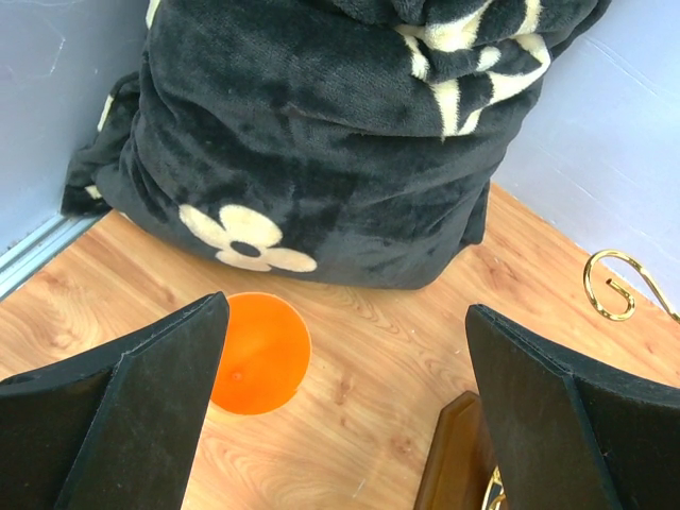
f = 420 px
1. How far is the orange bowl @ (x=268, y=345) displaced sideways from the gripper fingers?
left by 5.9 centimetres
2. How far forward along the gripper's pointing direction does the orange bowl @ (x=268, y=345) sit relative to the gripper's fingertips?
approx. 6.6 centimetres
